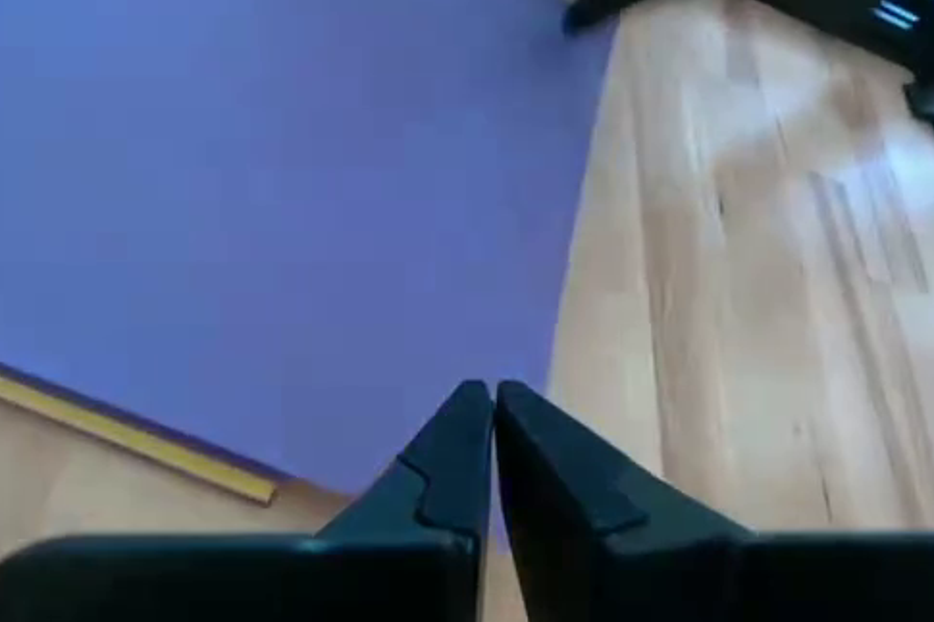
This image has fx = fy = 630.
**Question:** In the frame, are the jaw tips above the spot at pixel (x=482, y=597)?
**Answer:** Yes.

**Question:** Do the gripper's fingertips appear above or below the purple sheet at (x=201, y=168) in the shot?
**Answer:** Below.

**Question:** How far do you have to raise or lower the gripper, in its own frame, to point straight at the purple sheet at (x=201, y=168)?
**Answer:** Up 3.0 cm.

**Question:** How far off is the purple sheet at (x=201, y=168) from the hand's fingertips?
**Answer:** 13.2 cm.

